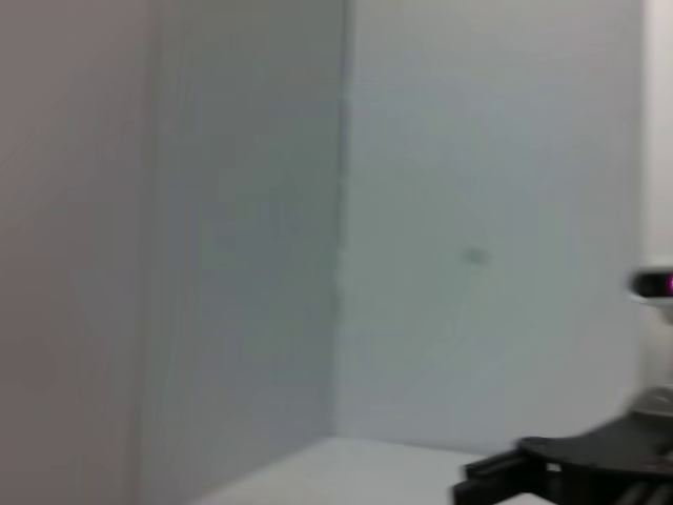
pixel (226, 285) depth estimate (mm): 708
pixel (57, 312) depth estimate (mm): 510
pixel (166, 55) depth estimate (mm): 631
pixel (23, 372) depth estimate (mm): 483
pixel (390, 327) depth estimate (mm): 916
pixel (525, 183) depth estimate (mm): 863
